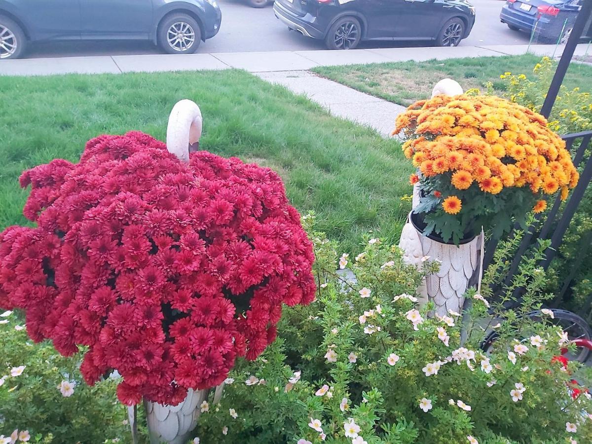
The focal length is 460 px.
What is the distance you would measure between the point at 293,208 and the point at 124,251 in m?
0.67

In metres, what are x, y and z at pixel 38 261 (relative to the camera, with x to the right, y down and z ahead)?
(-0.70, 0.11, 1.25)

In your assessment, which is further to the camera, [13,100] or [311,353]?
[13,100]

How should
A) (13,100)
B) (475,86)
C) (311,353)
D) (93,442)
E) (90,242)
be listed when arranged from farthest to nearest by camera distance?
(475,86) → (13,100) → (311,353) → (93,442) → (90,242)

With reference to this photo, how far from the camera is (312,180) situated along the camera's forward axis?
3764 mm

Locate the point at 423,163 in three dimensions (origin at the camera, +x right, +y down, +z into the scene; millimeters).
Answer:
(534, -245, 1926)

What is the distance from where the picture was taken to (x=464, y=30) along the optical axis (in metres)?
10.6

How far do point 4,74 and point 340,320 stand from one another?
5884 mm

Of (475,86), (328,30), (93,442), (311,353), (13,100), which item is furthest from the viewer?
(328,30)

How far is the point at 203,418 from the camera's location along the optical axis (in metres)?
1.49

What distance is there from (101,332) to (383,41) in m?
10.6

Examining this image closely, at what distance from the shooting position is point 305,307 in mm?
2004

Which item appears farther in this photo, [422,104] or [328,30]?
[328,30]

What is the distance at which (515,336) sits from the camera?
7.04 ft

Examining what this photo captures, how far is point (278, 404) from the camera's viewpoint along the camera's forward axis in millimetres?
1479

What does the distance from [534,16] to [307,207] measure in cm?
1223

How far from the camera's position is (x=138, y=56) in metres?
7.33

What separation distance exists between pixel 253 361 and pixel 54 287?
720 mm

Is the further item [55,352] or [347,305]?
[347,305]

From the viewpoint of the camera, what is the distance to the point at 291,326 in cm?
199

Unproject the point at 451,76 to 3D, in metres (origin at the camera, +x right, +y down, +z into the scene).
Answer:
(2.58, -2.41, 7.61)

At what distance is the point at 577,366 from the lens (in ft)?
5.94

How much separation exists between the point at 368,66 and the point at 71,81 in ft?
15.5
